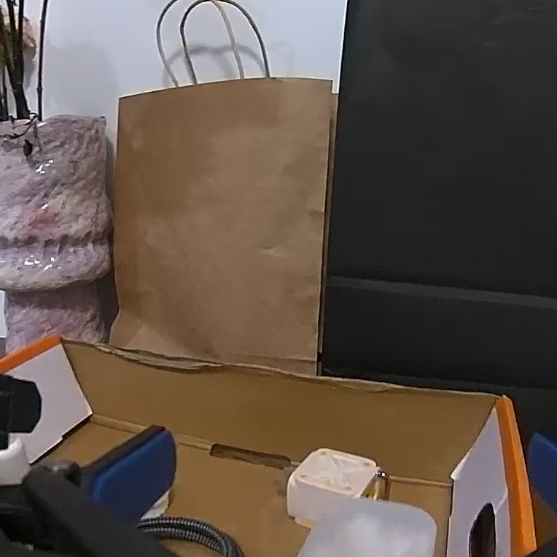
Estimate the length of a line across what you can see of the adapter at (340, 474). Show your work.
Physical size ≈ 5.6 cm
Edges: (287, 502), (371, 459)
Apparent size = √((371 − 287)² + (502 − 459)²) = 94 px
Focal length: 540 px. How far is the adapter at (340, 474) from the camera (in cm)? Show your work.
Distance from the camera = focal length × physical size ÷ apparent size = 540 × 5.6 ÷ 94 = 32.2 cm
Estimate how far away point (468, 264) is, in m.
0.344
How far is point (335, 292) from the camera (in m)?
0.363
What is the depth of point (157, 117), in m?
0.427
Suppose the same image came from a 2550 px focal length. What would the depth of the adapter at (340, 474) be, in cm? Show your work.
Distance from the camera = focal length × physical size ÷ apparent size = 2550 × 5.6 ÷ 94 = 151.9 cm
